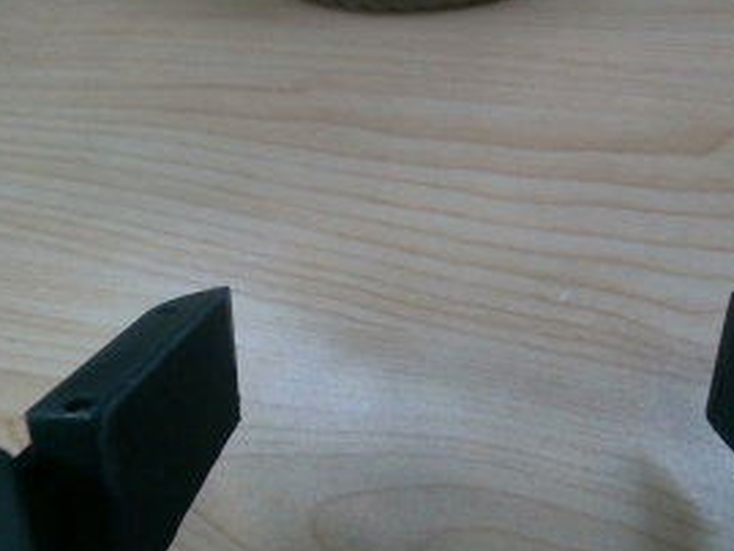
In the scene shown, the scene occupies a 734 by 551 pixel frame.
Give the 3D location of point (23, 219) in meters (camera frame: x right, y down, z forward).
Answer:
(-0.101, -0.016, 0.184)

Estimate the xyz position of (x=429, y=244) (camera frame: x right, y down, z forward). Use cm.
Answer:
(1.6, -0.8, 15.0)

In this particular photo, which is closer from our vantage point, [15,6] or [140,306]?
[140,306]

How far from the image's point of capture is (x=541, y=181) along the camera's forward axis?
15.8cm

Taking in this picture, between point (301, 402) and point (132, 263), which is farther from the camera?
point (132, 263)

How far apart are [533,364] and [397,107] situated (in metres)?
0.100

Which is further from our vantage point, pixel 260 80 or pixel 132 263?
pixel 260 80

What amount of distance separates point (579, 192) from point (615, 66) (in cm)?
5.9

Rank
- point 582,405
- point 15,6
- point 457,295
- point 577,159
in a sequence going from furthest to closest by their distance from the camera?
point 15,6, point 577,159, point 457,295, point 582,405

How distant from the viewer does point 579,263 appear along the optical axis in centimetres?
13.8

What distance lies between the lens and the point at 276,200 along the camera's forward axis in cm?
17.1

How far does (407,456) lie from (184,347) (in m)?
0.055

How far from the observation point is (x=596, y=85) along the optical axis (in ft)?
0.590

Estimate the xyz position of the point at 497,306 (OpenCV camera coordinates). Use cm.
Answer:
(3.0, 0.7, 13.5)

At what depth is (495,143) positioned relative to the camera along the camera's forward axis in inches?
6.72

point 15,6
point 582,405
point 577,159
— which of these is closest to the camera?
point 582,405

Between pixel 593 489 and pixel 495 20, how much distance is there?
0.170 m

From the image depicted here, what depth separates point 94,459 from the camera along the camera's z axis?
0.209 ft

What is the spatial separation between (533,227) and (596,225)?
16mm

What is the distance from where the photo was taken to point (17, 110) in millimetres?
226

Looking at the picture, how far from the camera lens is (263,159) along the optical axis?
0.183 m

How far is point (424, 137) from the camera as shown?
178mm

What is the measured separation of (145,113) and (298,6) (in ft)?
0.254
